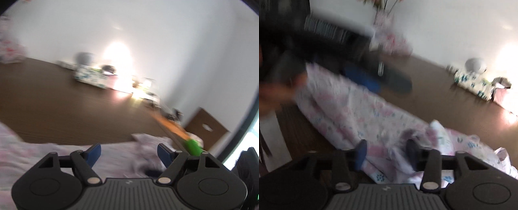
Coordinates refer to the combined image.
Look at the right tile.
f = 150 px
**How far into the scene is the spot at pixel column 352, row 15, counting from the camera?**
98.9 centimetres

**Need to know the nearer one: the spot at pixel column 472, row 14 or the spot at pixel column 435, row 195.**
The spot at pixel column 435, row 195

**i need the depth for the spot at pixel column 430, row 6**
72.5 centimetres

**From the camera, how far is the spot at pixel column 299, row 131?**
22.4 centimetres

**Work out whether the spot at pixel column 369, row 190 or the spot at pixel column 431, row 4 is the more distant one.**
The spot at pixel column 431, row 4

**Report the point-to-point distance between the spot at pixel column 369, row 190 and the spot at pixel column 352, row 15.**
121.7 centimetres

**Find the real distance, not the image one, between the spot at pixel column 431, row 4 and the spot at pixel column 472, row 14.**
25.5 centimetres

